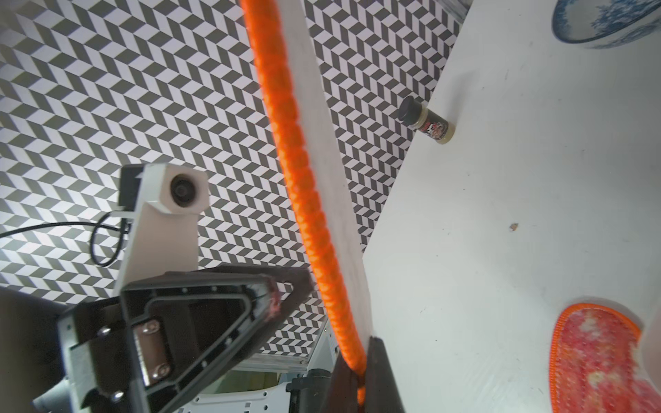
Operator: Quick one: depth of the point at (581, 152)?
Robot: 0.239 meters
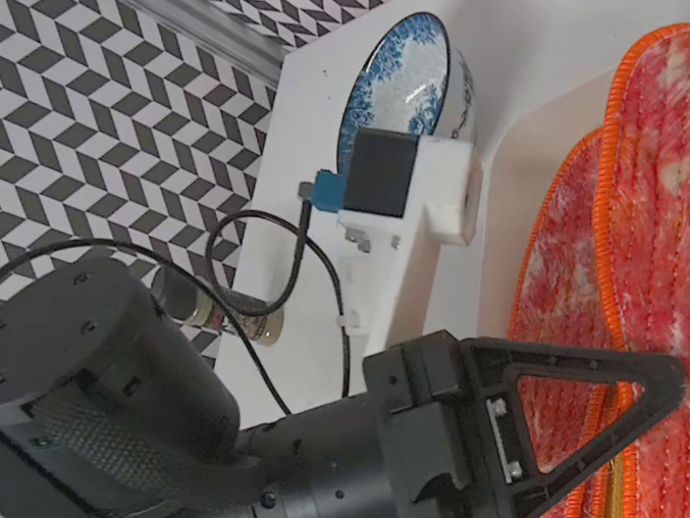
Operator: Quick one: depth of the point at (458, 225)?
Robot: 0.255 meters
